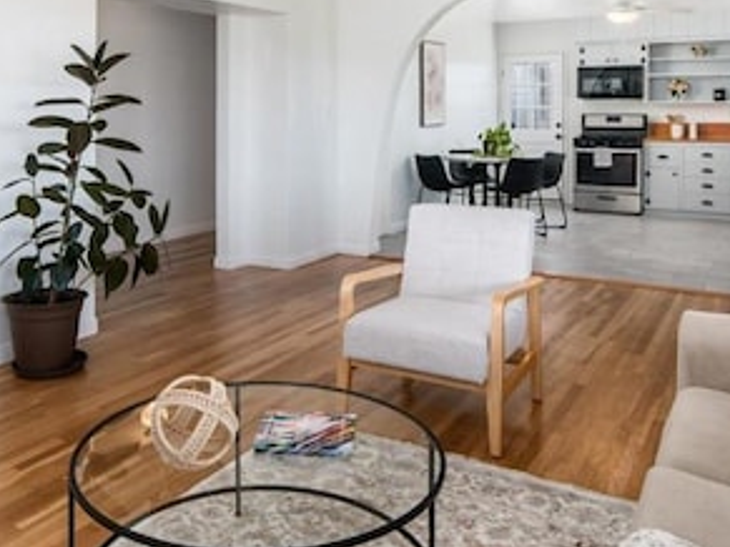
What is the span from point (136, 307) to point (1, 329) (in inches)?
52.5

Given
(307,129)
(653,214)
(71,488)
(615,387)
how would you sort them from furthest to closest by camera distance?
(653,214) > (307,129) > (615,387) > (71,488)

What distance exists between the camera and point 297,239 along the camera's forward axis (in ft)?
23.1

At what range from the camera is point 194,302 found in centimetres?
562

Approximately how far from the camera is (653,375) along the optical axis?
4.24 meters

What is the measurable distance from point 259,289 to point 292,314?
79 centimetres

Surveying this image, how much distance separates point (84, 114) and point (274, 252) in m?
2.52

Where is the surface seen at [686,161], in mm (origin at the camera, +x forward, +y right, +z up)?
(10791, 3904, 1391)

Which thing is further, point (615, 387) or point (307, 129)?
point (307, 129)

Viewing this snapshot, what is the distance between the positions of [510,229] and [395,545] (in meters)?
1.69

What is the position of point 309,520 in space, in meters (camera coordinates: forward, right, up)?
(2.35, -0.16, -0.69)

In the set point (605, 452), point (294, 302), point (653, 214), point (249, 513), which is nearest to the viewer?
point (249, 513)

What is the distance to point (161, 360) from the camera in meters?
4.30

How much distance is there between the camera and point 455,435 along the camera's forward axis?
11.1 feet

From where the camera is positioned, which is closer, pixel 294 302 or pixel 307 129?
pixel 294 302

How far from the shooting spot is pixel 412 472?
2372mm

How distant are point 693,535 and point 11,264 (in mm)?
3550

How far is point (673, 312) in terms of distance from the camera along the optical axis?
5569mm

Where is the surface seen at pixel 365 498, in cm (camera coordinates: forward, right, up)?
(232, -1, -61)

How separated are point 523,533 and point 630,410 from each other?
4.33 ft

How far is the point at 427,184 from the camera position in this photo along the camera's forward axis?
877 cm

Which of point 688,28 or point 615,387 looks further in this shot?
point 688,28

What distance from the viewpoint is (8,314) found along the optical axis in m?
3.98
